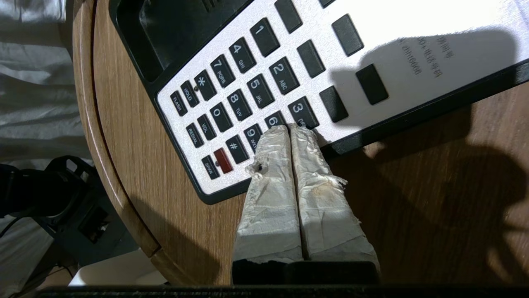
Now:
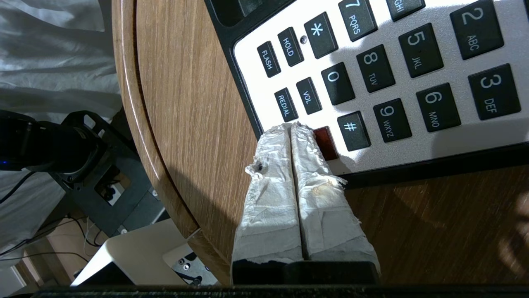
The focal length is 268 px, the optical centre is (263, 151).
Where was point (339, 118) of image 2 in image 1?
[226, 141]
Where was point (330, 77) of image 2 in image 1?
[215, 113]
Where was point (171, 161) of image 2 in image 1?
[131, 190]
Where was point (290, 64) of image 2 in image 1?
[191, 106]
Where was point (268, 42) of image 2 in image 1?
[176, 91]
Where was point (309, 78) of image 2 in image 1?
[204, 115]
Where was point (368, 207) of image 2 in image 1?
hidden
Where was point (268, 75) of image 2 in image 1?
[180, 115]
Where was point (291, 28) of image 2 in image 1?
[187, 81]
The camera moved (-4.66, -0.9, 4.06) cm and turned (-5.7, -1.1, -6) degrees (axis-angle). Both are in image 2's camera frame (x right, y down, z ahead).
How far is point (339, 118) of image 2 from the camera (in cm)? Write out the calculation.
In image 1: (226, 141)
Lens distortion: small
With the camera's turn undone = (226, 141) rotated by (5.7, 1.1, 6) degrees = (234, 111)
Shift in x = 234 - 339 = -105 px
Pixels from centre = 234 - 263 = -29 px
Depth = (focal length * move right - pixels from centre * move ahead) / shift = (268 * (-4.66) - (-29) * 4.06) / (-105) = (-1248.88 - (-117.74)) / (-105) = -1131.14 / (-105) = 10.8 cm
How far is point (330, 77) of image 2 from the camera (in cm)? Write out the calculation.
In image 1: (215, 113)
Lens distortion: small
With the camera's turn undone = (215, 113) rotated by (5.7, 1.1, 6) degrees = (225, 81)
Shift in x = 225 - 330 = -105 px
Pixels from centre = 225 - 263 = -38 px
Depth = (focal length * move right - pixels from centre * move ahead) / shift = (268 * (-4.66) - (-38) * 4.06) / (-105) = (-1248.88 - (-154.28)) / (-105) = -1094.6 / (-105) = 10.4 cm
